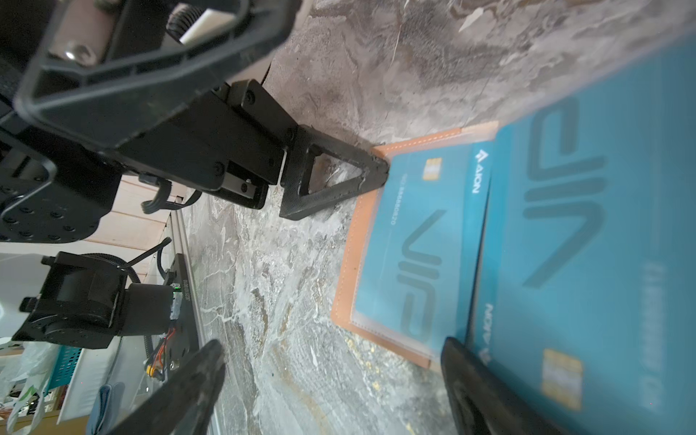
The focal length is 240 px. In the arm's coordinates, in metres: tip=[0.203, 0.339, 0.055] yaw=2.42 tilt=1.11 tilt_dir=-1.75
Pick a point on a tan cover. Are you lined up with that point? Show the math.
Tan cover: pixel (477, 133)
Spot straight below the gripper: (386, 346)
Error right in the image ≈ 0.061 m
Error up in the image ≈ 0.083 m
Image right, in the arm's axes = (cos(yaw), sin(yaw)) = (cos(2.42), sin(2.42)) = (-0.751, 0.661)
Image up, in the arm's axes = (-sin(yaw), cos(yaw)) = (-0.661, -0.751)
Move = error right * image right + error up * image up = 0.061 * (-0.751, 0.661) + 0.083 * (-0.661, -0.751) = (-0.101, -0.022) m
New position = tip + move = (0.203, 0.339) + (-0.101, -0.022) = (0.102, 0.317) m
Length of the move = sqrt((-0.101)^2 + (-0.022)^2) = 0.103 m
Lined up (within 0.02 m)? 0.103 >= 0.02, so no
